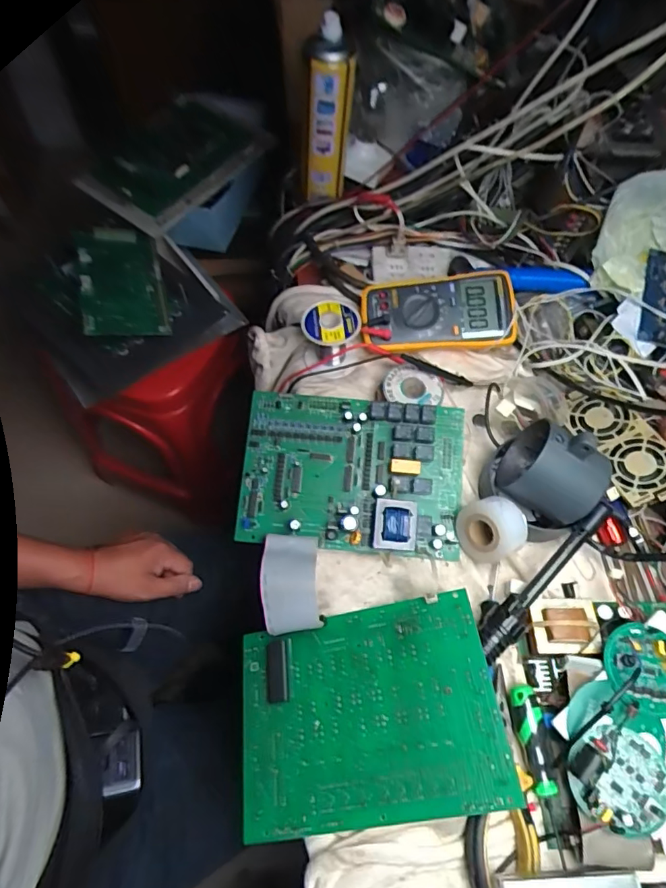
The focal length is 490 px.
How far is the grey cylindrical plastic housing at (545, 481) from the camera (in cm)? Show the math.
Opposite edges: (479, 475), (611, 475)
Actual size: about 12.9 cm
Size in the image = 611 - 479 = 132 px
Depth = focal length * actual size / size in the image = 490 * 12.9 / 132 = 47.9 cm
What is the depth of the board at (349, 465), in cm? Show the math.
Opposite edges: (243, 465), (462, 484)
Actual size: about 22.4 cm
Size in the image = sqrt((462 - 243)^2 + (484 - 465)^2) = 220 px
Depth = focal length * actual size / size in the image = 490 * 22.4 / 220 = 49.9 cm
